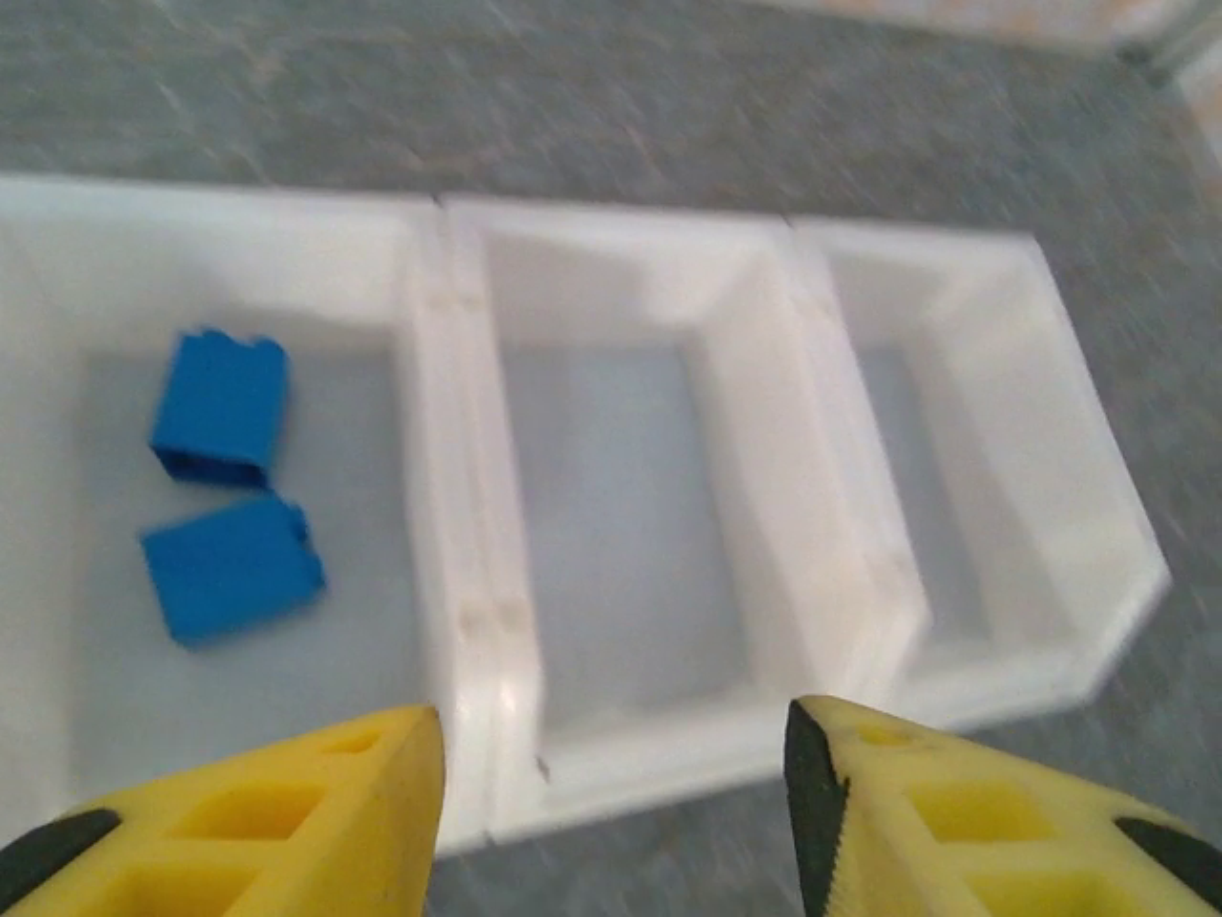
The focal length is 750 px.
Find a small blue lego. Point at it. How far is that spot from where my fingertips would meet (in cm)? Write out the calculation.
Where the fingertips would meet: pixel (611, 738), depth ≈ 9.4 cm
Small blue lego: pixel (231, 568), depth ≈ 21.1 cm
Ahead = object depth − fingertip depth = 21.1 − 9.4 = 11.7 cm
Right of the fingertips ≈ -10.6 cm
Down from the fingertips ≈ -0.4 cm
Straight-line distance = √(ahead² + right² + down²) = √(11.7² + (-10.6)² + (-0.4)²) = 15.8 cm
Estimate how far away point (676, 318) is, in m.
0.298
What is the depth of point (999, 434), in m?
0.314
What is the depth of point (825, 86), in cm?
42.2
